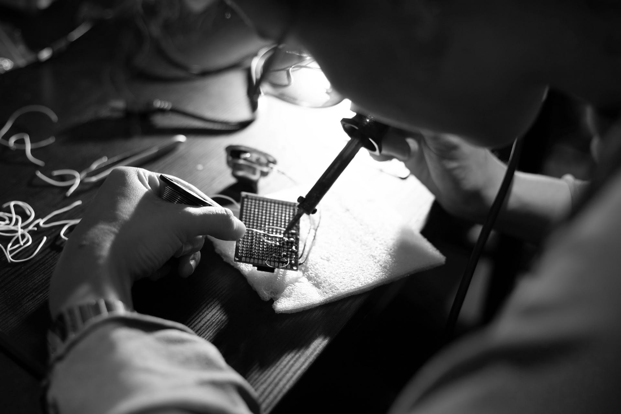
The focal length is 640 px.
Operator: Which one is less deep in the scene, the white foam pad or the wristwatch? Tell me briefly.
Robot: The wristwatch, I think.
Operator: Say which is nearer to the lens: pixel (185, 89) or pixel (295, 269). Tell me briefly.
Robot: Pixel (295, 269), it seems.
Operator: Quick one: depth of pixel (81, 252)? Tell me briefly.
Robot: 0.495 m.
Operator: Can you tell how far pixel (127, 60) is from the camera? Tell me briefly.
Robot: Estimated at 0.803 m.
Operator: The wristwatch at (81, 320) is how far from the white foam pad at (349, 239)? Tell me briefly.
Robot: They're about 0.248 m apart.
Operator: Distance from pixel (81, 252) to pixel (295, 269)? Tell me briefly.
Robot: Looks like 0.175 m.
